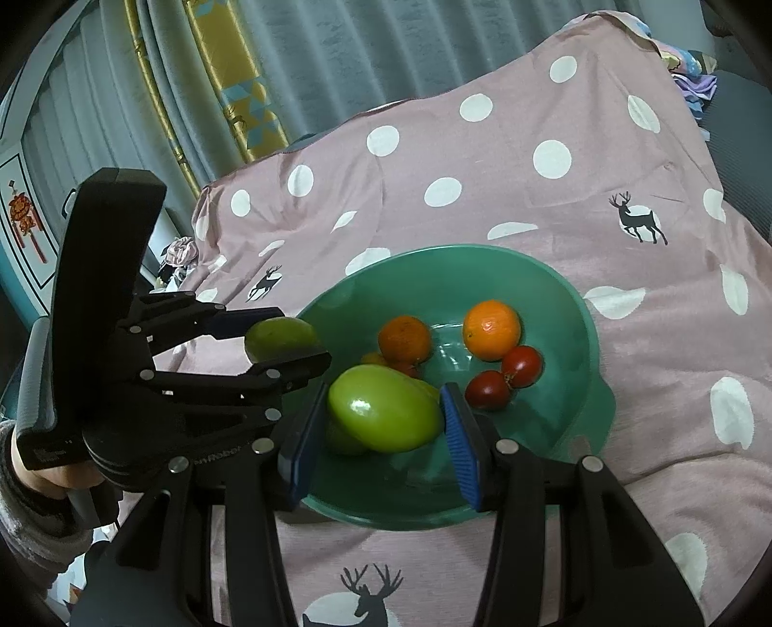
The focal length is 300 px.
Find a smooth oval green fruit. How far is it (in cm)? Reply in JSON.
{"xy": [376, 403], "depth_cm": 10.0}
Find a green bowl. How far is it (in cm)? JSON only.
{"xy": [564, 414], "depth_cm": 15.0}
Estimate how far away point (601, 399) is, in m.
0.097
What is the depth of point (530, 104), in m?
0.377
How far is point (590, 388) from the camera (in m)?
0.100
